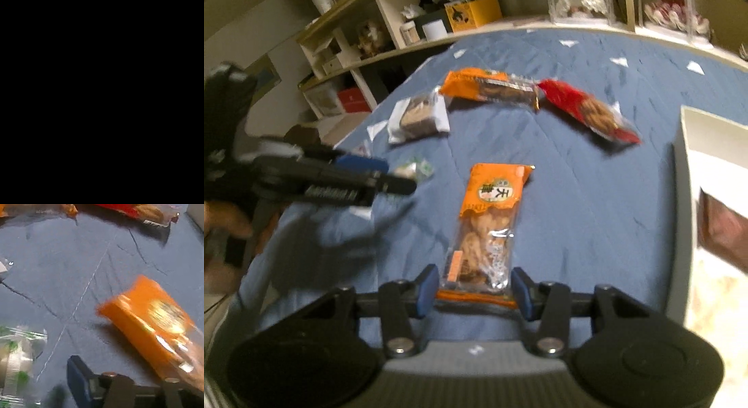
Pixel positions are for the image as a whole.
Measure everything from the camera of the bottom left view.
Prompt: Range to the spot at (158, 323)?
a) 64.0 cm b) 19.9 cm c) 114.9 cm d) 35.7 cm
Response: b) 19.9 cm

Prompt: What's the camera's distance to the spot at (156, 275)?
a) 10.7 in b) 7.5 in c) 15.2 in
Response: a) 10.7 in

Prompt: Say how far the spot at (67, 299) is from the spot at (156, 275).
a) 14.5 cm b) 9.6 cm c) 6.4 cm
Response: b) 9.6 cm

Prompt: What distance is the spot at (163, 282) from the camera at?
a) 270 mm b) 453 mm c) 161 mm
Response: a) 270 mm

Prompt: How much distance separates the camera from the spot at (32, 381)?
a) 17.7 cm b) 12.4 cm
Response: a) 17.7 cm

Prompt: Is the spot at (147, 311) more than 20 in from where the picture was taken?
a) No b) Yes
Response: a) No

